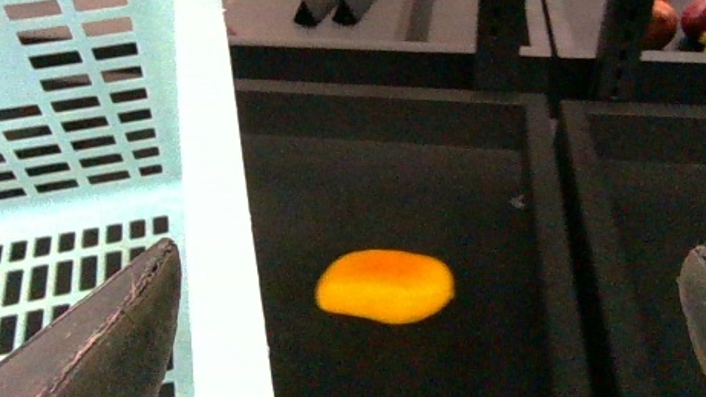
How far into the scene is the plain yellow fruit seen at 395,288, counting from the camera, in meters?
0.537 meters
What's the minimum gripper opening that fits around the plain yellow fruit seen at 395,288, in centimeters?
6.4 centimeters
